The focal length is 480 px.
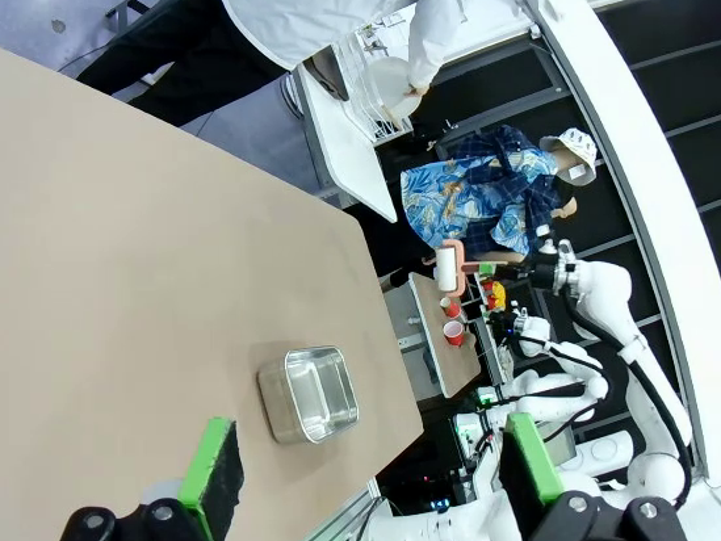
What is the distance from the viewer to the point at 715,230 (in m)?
3.428

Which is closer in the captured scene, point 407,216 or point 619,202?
point 407,216

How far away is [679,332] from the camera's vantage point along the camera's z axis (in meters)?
3.501

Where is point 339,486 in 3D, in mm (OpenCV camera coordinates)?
(-33, 336, 692)

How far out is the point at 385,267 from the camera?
7.342 feet

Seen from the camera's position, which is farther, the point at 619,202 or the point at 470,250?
the point at 619,202

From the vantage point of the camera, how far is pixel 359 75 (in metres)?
1.816

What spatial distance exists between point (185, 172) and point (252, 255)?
16.6 cm

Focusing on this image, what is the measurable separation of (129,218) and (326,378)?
0.381 m

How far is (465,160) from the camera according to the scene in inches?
78.02

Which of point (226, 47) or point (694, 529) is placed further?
point (694, 529)

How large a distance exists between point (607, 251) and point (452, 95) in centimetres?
220.7

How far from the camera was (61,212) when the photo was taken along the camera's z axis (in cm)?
40.0

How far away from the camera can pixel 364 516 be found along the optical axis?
100.9 centimetres

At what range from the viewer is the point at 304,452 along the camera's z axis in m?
0.644

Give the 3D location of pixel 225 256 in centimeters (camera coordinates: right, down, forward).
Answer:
(-18.8, -2.0, 64.6)

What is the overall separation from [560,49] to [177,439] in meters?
4.769

